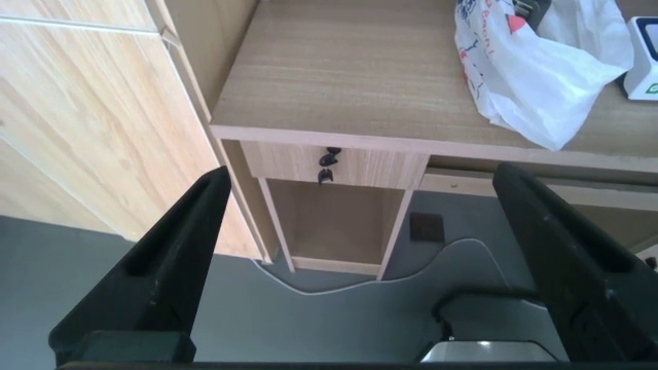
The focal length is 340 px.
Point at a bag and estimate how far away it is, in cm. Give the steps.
Position in the image: (540, 62)
Edges: (466, 75), (620, 75)
Span in pixels = 620 - 466 = 154 px
Real span ≈ 17.6 cm
Depth = focal length × real span / span in pixels = 340 × 17.6 / 154 = 38.9 cm
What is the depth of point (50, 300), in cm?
104.0
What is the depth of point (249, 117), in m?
0.470
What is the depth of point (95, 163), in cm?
67.8
